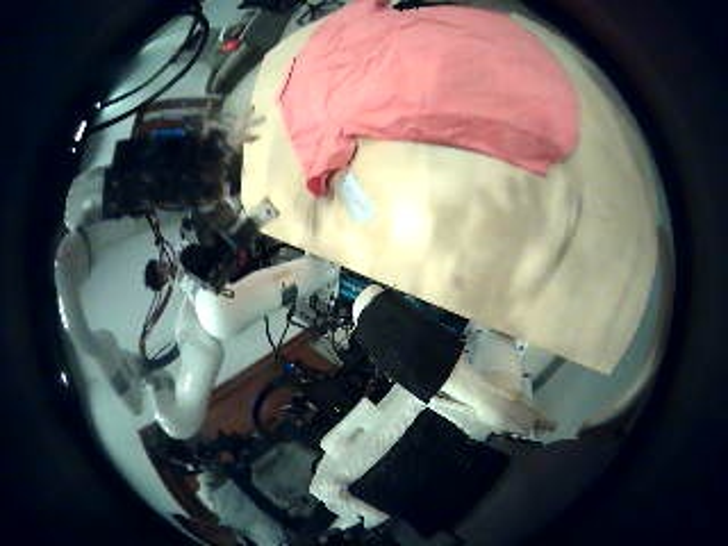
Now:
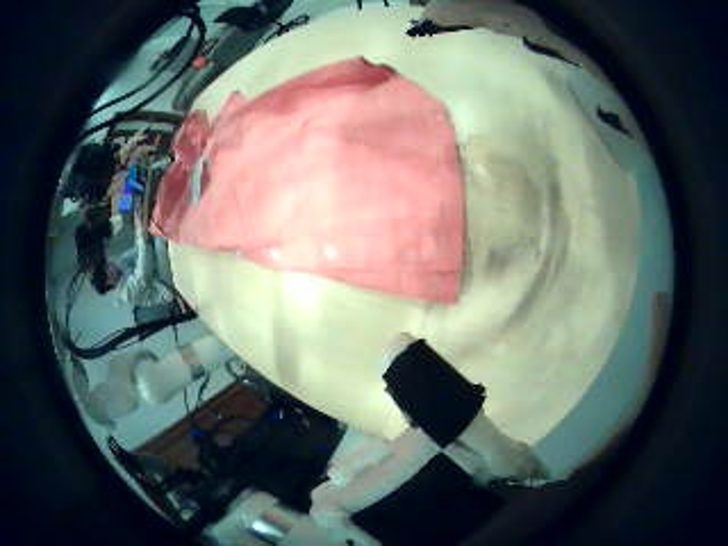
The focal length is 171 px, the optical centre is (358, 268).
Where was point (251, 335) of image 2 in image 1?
[386, 226]
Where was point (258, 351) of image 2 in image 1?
[391, 246]
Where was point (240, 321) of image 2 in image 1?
[371, 214]
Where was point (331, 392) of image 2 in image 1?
[488, 274]
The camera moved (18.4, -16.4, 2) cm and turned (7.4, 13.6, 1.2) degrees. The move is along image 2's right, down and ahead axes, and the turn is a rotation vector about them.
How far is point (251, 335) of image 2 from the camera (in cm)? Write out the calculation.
In image 1: (386, 226)
Lens distortion: too large to triangulate
Depth ≈ 28.6 cm
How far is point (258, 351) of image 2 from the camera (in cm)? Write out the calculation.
In image 1: (391, 246)
Lens distortion: too large to triangulate
Depth ≈ 29.0 cm
